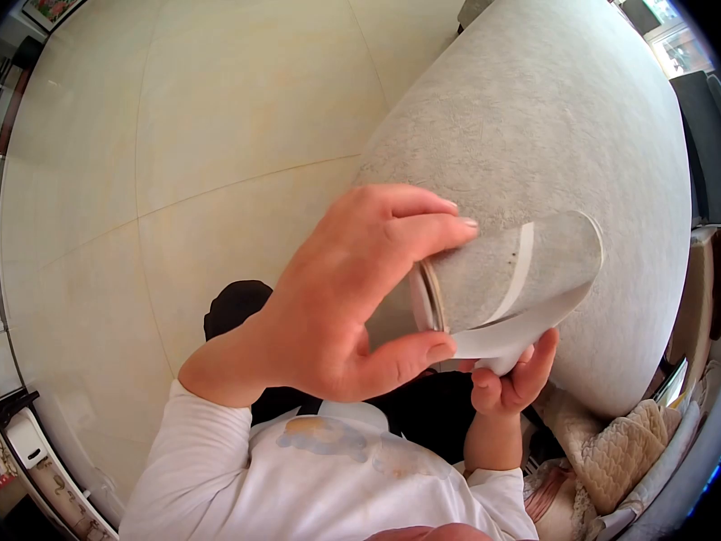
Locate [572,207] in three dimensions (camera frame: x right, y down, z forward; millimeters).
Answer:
(284, -82, 281)

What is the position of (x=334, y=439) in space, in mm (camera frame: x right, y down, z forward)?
(-26, 185, 261)

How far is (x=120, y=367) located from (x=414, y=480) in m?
0.898

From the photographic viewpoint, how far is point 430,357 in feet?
0.393

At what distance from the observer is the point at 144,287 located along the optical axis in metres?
0.642

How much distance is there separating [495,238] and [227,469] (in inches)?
10.26

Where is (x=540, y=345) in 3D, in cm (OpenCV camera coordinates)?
(12.1, 4.9, 15.1)

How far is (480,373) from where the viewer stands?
184mm

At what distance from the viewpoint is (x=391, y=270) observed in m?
0.108

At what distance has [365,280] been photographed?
0.109 m

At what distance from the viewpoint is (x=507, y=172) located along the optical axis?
282mm

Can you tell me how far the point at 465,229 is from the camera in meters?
0.116

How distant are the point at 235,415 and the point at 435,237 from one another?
0.851ft

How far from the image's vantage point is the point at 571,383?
1.217 feet

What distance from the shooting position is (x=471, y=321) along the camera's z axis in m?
0.122

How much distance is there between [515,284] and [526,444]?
35.23 inches

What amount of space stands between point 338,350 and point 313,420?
23.7 centimetres

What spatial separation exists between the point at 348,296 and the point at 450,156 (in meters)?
0.247
